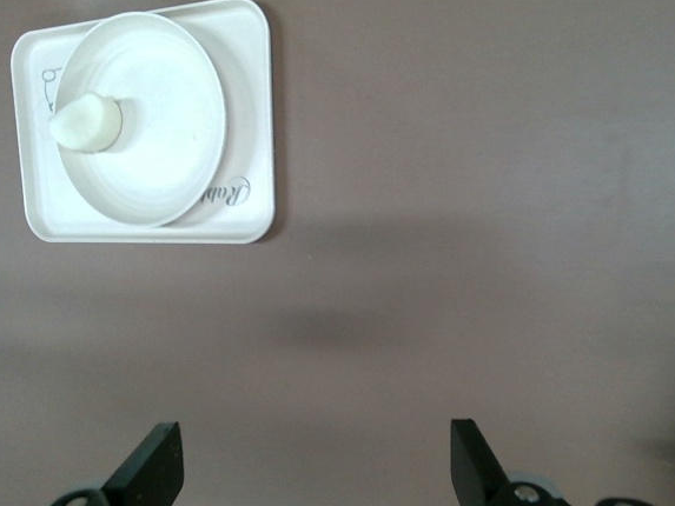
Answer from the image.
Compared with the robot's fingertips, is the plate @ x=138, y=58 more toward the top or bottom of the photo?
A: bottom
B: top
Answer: B
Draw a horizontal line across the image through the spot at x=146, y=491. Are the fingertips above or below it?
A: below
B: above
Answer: B
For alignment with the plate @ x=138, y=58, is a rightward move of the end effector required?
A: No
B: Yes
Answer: A
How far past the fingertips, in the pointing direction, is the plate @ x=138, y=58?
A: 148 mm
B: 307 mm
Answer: B
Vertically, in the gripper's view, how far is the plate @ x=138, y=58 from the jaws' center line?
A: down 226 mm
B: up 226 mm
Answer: B
